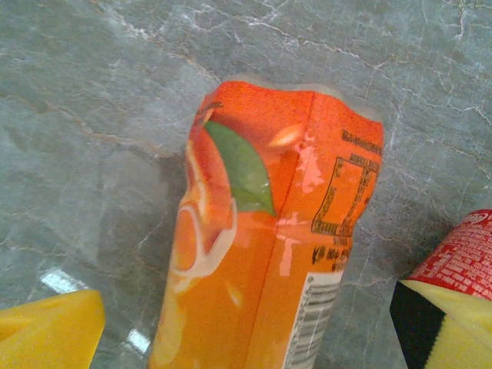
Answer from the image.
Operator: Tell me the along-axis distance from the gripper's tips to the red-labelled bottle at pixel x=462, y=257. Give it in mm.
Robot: approx. 27mm
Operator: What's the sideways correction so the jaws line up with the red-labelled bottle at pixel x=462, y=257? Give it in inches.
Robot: 3.4in to the right
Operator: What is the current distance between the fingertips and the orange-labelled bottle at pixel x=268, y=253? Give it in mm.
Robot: approx. 25mm
